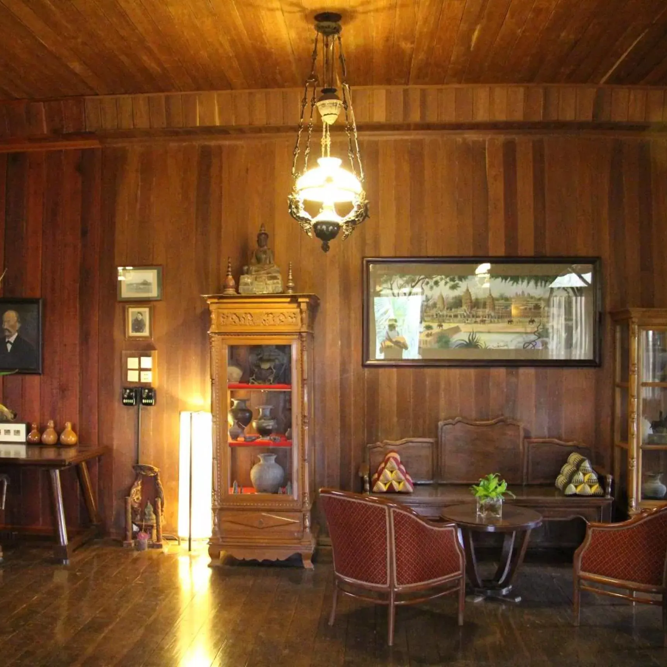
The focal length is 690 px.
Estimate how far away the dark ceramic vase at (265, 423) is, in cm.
526.6
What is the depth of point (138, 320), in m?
5.789
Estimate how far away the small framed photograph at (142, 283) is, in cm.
579.7
